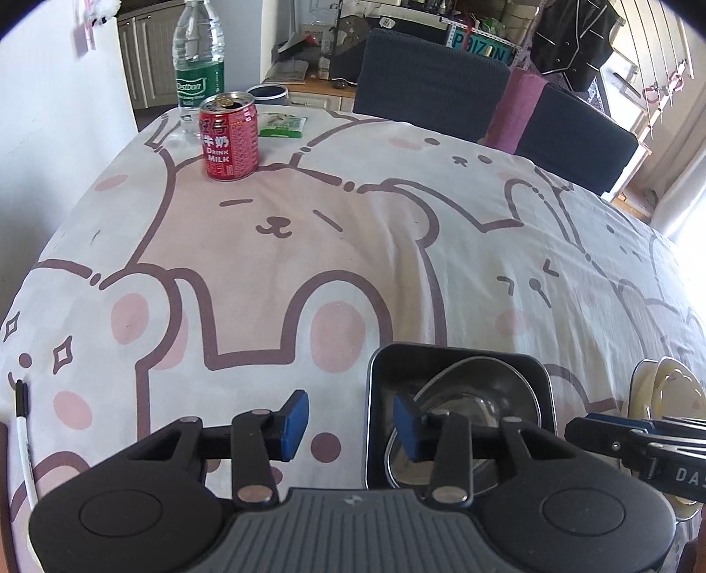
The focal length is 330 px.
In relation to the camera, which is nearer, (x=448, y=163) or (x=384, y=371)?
(x=384, y=371)

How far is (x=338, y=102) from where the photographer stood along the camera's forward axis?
1650 millimetres

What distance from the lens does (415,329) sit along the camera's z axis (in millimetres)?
271

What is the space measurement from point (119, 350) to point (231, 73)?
6.822ft

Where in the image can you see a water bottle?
[199, 57]

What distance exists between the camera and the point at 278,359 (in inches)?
9.49

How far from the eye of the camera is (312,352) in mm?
248

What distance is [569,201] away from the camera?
1.428 feet

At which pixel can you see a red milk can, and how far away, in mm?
[230, 137], 286 mm

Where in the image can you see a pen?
(22, 423)

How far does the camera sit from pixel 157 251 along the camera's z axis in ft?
0.897

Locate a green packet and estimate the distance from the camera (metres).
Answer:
(283,126), 0.401 metres

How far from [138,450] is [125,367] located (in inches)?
7.34

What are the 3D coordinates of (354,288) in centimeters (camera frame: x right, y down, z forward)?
(0.2, -2.9, 28.3)

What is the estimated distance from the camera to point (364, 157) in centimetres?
38.7

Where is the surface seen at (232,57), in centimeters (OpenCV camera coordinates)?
(-71.4, -158.2, 139.3)

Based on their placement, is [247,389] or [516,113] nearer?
[247,389]

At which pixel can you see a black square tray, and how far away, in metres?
(459,353), 0.199 metres

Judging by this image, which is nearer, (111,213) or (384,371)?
(384,371)

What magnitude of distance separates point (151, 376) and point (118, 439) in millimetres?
57

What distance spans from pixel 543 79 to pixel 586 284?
162.4cm

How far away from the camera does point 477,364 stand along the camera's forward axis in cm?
19.6

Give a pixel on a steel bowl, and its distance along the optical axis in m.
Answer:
[477, 392], 0.199 m
